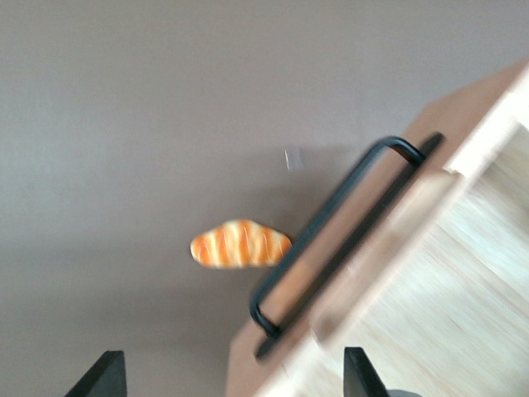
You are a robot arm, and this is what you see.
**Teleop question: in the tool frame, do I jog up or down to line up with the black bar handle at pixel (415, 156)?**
Up.

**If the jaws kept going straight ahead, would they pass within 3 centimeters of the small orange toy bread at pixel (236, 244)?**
No.

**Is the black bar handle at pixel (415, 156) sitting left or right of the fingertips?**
Right.

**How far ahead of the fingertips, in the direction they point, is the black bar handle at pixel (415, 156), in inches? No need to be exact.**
Approx. 4 inches.

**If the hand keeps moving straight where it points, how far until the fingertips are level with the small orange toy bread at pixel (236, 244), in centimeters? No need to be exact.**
Approx. 34 centimeters.

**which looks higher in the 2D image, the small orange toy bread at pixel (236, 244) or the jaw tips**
The small orange toy bread at pixel (236, 244).

